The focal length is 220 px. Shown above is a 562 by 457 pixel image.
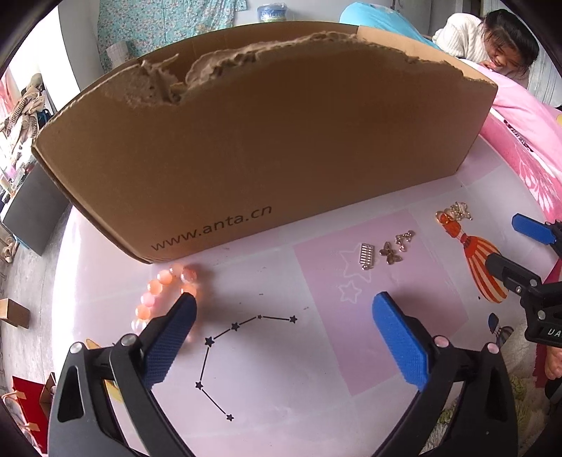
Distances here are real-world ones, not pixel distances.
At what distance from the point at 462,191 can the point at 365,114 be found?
0.157 meters

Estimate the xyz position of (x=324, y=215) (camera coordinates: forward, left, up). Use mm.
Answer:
(146, -29, 15)

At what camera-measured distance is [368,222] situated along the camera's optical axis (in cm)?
14.1

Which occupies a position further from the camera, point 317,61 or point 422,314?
point 422,314

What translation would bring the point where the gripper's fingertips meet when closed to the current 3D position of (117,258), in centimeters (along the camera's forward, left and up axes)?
(0.1, 12.7, 1.8)

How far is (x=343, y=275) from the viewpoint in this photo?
0.403ft

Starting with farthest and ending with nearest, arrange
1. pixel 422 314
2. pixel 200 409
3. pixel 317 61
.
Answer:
1. pixel 422 314
2. pixel 200 409
3. pixel 317 61

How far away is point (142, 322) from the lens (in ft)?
0.355

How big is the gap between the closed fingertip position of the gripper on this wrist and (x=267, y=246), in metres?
0.031

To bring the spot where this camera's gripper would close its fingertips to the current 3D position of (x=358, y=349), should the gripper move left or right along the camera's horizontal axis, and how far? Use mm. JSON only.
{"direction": "right", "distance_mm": 42}

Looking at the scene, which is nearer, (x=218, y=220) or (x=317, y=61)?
(x=317, y=61)

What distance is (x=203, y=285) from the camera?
0.123 m

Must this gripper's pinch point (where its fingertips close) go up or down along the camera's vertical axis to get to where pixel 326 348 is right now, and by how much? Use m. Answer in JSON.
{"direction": "down", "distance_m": 0.024}

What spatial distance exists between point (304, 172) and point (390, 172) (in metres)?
0.068

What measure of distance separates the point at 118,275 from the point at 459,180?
31.9cm

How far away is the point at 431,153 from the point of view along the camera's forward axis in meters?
0.124

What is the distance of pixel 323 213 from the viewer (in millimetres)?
146

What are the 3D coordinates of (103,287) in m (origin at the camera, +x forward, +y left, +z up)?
(0.120, 0.135, -0.038)

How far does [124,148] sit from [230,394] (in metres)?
0.123

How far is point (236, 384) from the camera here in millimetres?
93

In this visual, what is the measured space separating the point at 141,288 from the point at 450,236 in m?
0.229

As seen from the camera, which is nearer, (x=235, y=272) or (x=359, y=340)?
(x=359, y=340)

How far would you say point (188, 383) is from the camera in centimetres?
9.2

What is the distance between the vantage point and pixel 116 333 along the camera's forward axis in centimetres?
10.3

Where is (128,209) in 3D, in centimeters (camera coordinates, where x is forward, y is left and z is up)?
(8.4, 7.3, 1.3)

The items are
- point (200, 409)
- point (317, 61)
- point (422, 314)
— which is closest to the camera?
point (317, 61)

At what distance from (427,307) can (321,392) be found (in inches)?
3.21
